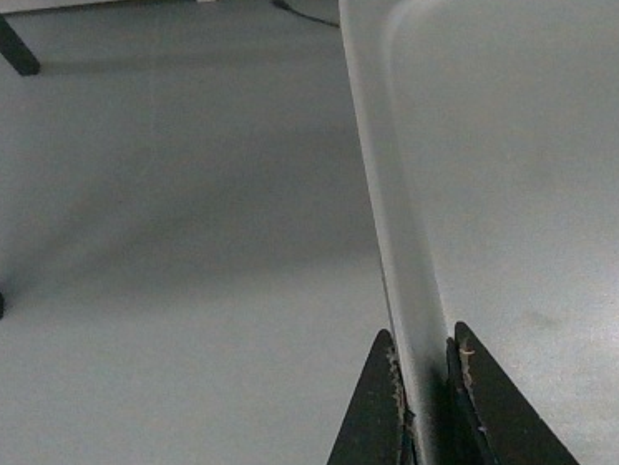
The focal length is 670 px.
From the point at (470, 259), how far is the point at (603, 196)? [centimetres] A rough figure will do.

~3 cm

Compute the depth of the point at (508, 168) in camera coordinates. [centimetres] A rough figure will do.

~12 cm

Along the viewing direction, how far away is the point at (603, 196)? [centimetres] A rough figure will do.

~12 cm

